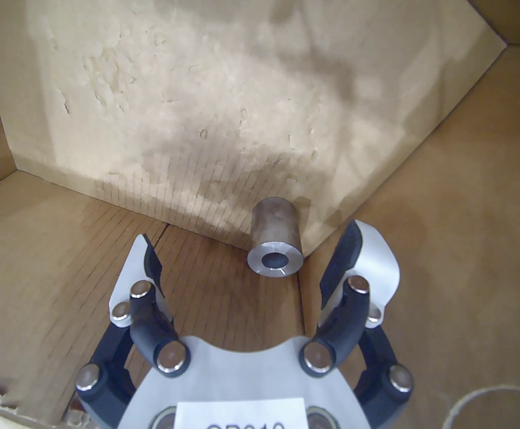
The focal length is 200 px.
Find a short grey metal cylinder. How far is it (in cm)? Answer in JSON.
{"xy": [275, 255], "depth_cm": 13.8}
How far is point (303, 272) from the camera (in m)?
0.203
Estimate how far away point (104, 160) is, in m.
0.152
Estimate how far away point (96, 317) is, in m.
0.121
